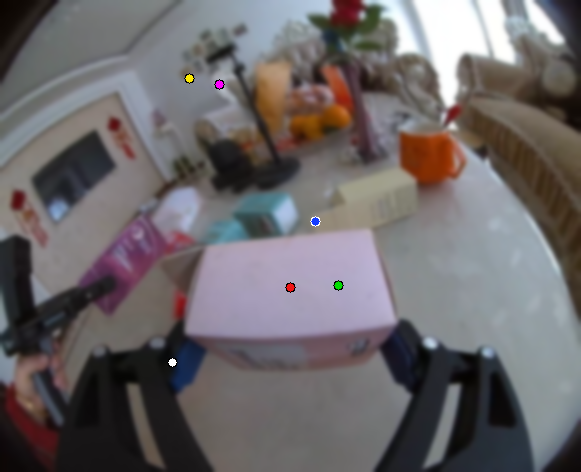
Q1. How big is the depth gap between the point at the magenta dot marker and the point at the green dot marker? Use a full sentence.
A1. From the viewpoint, the point at the magenta dot marker is farther than the point at the green dot marker by approximately 1532 millimeters.

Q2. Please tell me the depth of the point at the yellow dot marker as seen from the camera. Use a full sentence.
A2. The camera's distance to the point at the yellow dot marker comes out to 2262 millimeters.

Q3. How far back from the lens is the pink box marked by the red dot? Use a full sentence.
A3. From the viewpoint of this photo, the pink box marked by the red dot is 78 millimeters away.

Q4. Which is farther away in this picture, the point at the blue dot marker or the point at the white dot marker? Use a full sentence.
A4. Of the point at the blue dot marker and the point at the white dot marker, the one with the larger depth is the point at the blue dot marker.

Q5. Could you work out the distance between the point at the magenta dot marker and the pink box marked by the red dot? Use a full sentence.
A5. The real-world distance between the point at the magenta dot marker and the pink box marked by the red dot is approximately 2202 millimeters.

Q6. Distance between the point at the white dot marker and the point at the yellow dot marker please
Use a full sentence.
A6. The distance of the point at the white dot marker from the point at the yellow dot marker is about 3476 millimeters.

